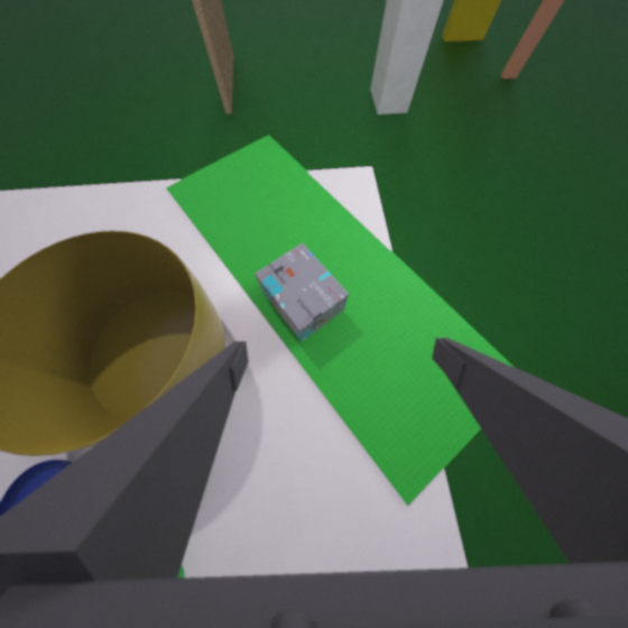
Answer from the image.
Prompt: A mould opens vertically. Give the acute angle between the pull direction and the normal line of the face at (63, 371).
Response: approx. 80°

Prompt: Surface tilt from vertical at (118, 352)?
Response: approx. 90°

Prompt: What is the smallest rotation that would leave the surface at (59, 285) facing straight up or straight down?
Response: approx. 85°

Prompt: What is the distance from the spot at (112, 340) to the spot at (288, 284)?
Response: approx. 11 inches

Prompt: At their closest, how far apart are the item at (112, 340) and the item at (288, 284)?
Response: approx. 3 inches

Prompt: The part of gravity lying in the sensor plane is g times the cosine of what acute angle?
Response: approx. 70°

